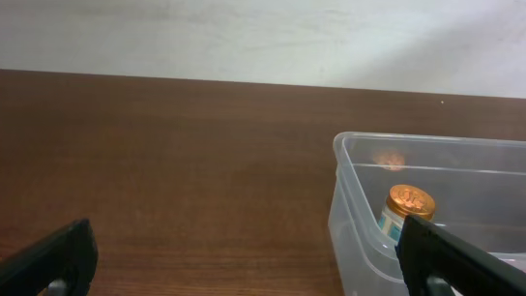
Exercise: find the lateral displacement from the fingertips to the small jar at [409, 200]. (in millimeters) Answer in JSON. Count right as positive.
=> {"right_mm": 145}
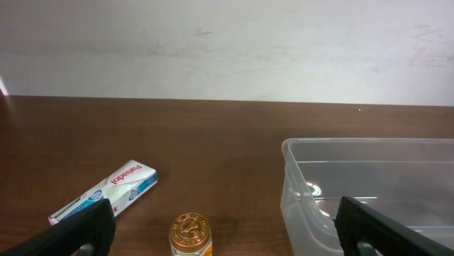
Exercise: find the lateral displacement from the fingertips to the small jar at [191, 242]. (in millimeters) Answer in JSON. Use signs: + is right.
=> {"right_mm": -33}
